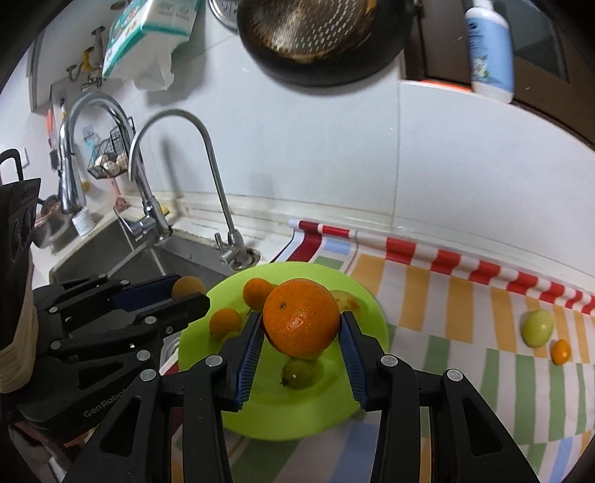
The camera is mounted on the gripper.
Question: How wide is the small orange at (300,315), for grasping purposes?
Answer: About 3.8 cm

Question: Can you tell how far the small orange at (300,315) is from the camera?
Answer: About 10.2 cm

